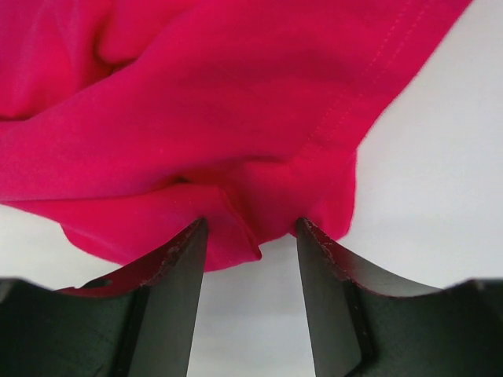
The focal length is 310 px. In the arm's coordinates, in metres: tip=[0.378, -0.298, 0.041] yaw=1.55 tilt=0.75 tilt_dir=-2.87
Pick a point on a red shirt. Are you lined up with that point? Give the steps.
Red shirt: pixel (197, 118)
Spot straight below the gripper: (250, 227)
Error right in the picture ≈ -0.011 m
Error up in the picture ≈ 0.050 m
Picture right, in the arm's axes = (cos(yaw), sin(yaw)) = (cos(1.55), sin(1.55)) = (0.021, 1.000)
Picture up, in the arm's axes = (-sin(yaw), cos(yaw)) = (-1.000, 0.021)
Move = error right × picture right + error up × picture up = -0.011 × (0.021, 1.000) + 0.050 × (-1.000, 0.021) = (-0.050, -0.010) m
Goal = tip + move = (0.378, -0.298) + (-0.050, -0.010) = (0.328, -0.308) m
Distance to move = √((-0.050)² + (-0.010)²) = 0.051 m
Lined up (within 0.02 m)? 0.051 ≥ 0.02, so no
